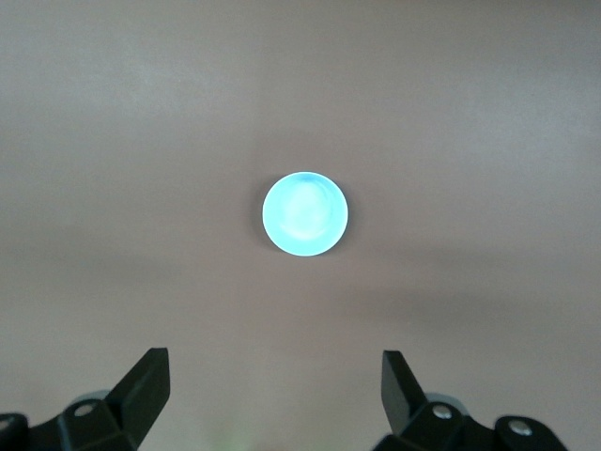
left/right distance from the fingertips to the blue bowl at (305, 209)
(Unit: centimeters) right: 1.9
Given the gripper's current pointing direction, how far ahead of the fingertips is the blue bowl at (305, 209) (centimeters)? 38.5
